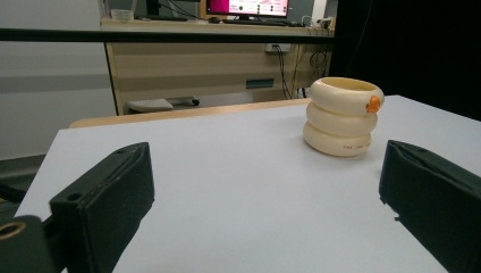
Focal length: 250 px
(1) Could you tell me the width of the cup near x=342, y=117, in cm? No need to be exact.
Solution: 9 centimeters
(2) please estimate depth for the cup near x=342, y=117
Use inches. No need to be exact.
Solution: 13 inches
